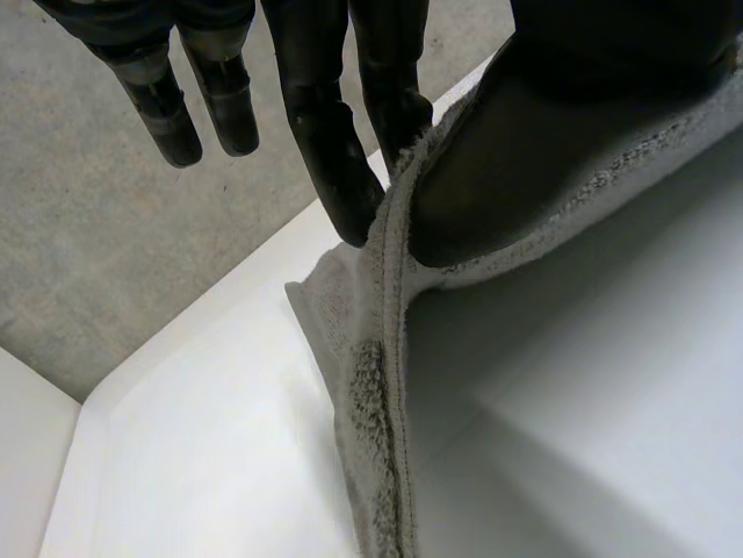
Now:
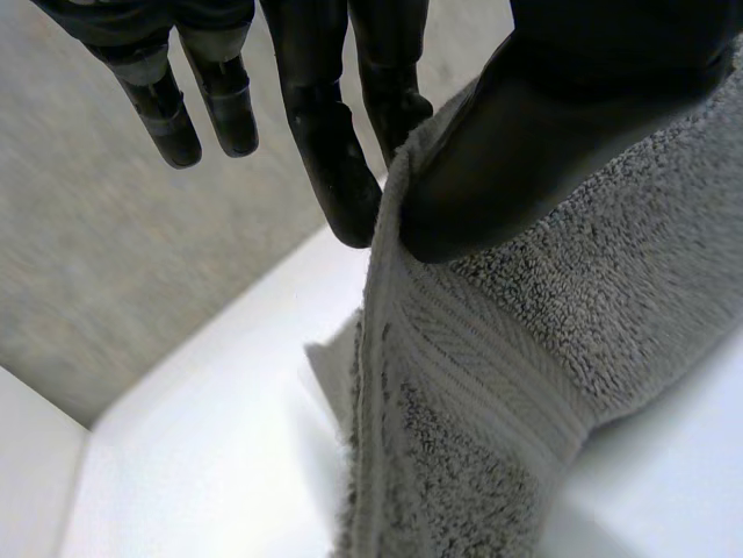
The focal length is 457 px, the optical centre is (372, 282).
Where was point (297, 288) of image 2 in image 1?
[285, 262]
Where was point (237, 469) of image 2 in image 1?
[220, 434]
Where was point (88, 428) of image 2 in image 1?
[81, 402]
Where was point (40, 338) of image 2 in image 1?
[29, 312]
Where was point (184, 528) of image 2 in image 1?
[168, 491]
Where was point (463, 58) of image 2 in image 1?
[456, 30]
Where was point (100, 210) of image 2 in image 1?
[86, 184]
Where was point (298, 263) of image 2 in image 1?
[288, 237]
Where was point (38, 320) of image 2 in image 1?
[27, 294]
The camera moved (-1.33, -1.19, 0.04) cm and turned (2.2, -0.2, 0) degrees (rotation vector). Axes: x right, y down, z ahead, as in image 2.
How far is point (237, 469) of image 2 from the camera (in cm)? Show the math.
Match in image 1: (220, 434)
Lens distortion: small
Corrected for the turn = (220, 434) rotated by (-2.2, 0.2, 0) degrees = (220, 454)
Shift in x = 220 - 237 = -17 px
Pixels from centre = 220 - 372 = -152 px
Depth = (focal length * move right - pixels from centre * move ahead) / shift = (457 * (-1.33) - (-152) * 0.04) / (-17) = (-607.81 - (-6.08)) / (-17) = -601.73 / (-17) = 35.4 cm
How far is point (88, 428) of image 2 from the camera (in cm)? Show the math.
Match in image 1: (81, 402)
Lens distortion: small
Corrected for the turn = (81, 402) rotated by (-2.2, 0.2, 0) degrees = (80, 421)
Shift in x = 80 - 88 = -8 px, too small to triangulate
Estimated depth: about 63.9 cm
